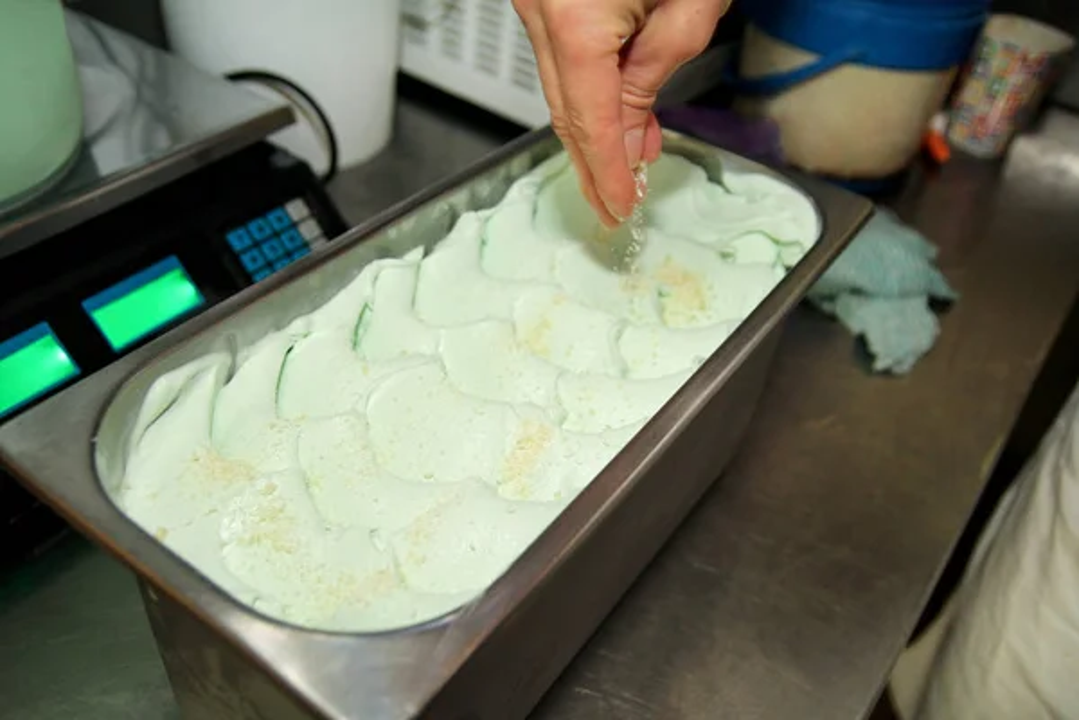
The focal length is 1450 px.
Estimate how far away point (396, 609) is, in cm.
67.0
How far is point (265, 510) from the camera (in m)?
0.696
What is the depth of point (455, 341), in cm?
78.3
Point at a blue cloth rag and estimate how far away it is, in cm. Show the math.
Position in the image: (887, 292)
Edges: (878, 207), (901, 373)
Size in pixels = √((901 - 878)² + (373 - 207)²) = 168 px
Physical size ≈ 11.6 cm
Depth = focal length × physical size / size in pixels = 1450 × 11.6 / 168 = 100.1 cm
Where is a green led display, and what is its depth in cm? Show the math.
Position in the image: (142, 303)
Edges: (98, 326), (191, 281)
Size in pixels = √((191 - 98)² + (326 - 281)²) = 103 px
Physical size ≈ 5.8 cm
Depth = focal length × physical size / size in pixels = 1450 × 5.8 / 103 = 81.7 cm
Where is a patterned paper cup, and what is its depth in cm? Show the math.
Position in the image: (1006, 83)
Edges: (963, 150), (1042, 24)
Size in pixels = √((1042 - 963)² + (150 - 24)²) = 149 px
Physical size ≈ 12.4 cm
Depth = focal length × physical size / size in pixels = 1450 × 12.4 / 149 = 120.7 cm
